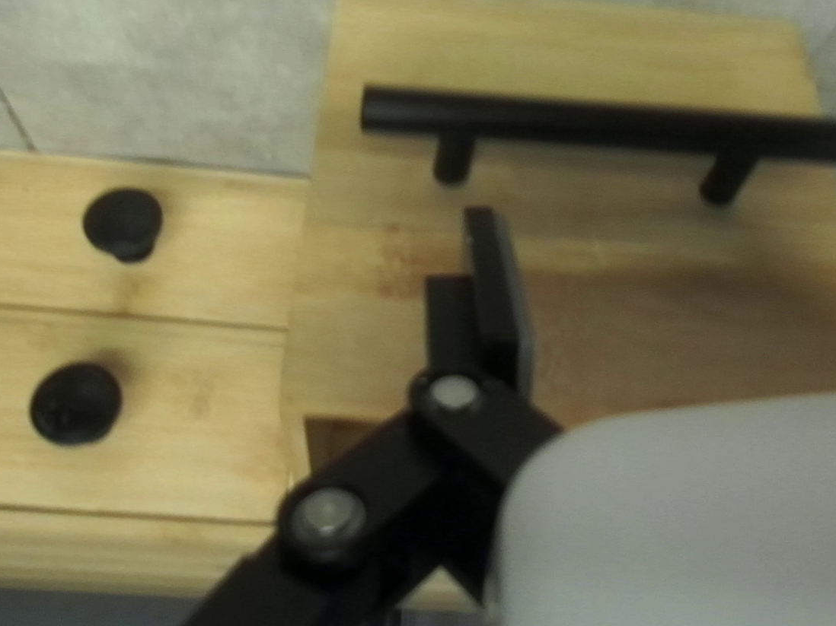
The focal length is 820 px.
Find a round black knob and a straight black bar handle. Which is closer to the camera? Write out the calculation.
Round black knob: pixel (123, 214), depth: about 33.1 cm
Straight black bar handle: pixel (458, 116), depth: about 20.7 cm
Depths: 20.7 < 33.1
Closer: straight black bar handle
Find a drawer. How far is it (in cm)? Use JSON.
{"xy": [17, 256], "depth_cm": 34.1}
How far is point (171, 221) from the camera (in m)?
0.358
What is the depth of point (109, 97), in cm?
33.3
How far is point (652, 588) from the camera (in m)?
0.067
